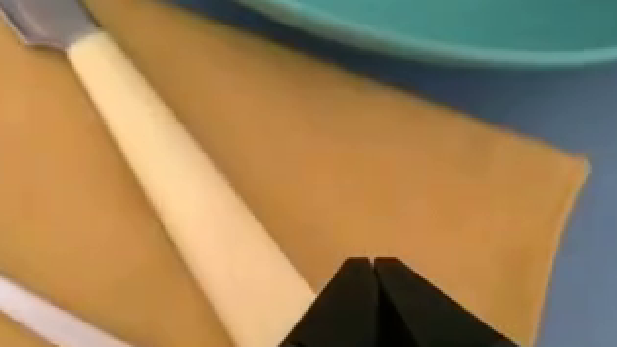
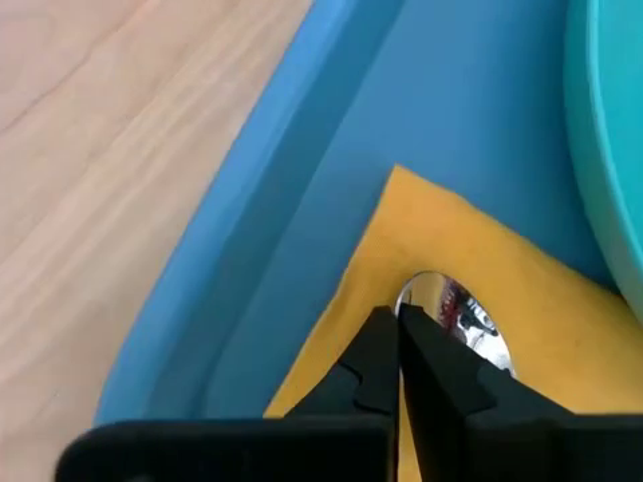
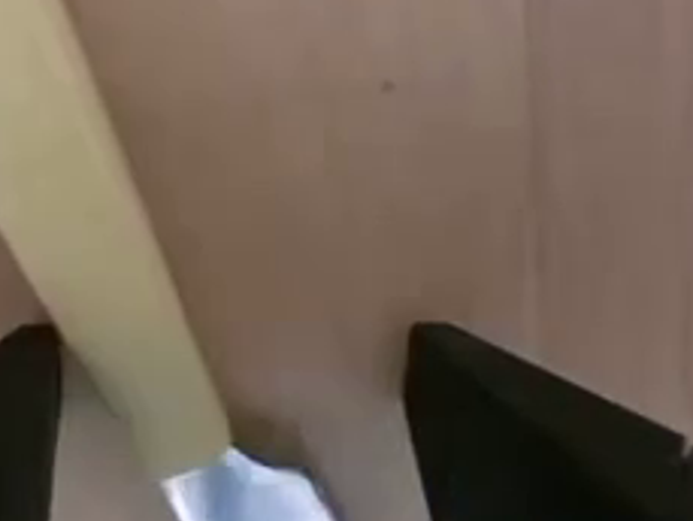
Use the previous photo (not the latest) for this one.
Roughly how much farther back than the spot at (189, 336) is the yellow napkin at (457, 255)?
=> Roughly 2.2 centimetres.
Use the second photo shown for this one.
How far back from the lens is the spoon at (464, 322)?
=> Roughly 10.9 centimetres.
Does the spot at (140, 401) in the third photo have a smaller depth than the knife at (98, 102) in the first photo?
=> Yep.
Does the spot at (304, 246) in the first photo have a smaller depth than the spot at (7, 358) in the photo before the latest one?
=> Nope.
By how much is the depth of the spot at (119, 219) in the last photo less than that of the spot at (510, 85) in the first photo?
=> 6.7 centimetres.
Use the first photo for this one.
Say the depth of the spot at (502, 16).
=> Roughly 15.0 centimetres.
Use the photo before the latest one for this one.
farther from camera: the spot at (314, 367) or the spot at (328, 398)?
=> The spot at (314, 367).
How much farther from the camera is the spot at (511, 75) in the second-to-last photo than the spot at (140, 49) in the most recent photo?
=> 3.3 centimetres.
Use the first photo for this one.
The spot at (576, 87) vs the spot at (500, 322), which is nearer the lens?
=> The spot at (500, 322).
